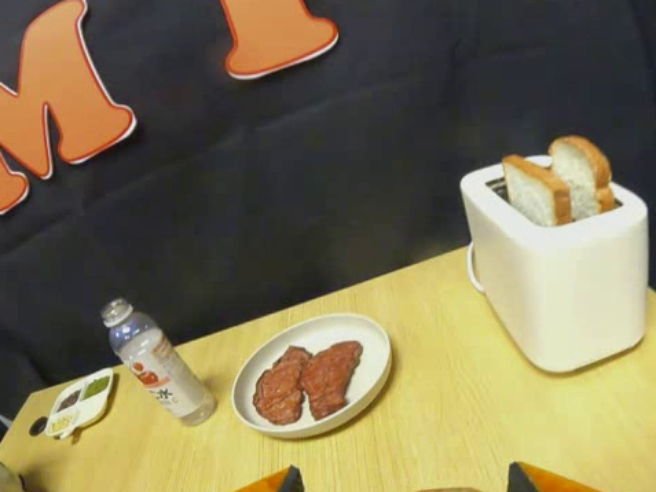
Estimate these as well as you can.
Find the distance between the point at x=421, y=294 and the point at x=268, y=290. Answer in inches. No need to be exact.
About 11 inches.
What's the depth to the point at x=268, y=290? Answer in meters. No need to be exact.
Looks like 0.75 meters.
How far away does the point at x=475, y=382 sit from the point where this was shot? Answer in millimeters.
409 millimeters, roughly.
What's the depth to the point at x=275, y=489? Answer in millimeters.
Its depth is about 118 millimeters.
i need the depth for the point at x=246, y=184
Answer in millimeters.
Roughly 671 millimeters from the viewpoint.
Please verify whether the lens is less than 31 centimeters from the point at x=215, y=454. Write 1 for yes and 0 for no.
0
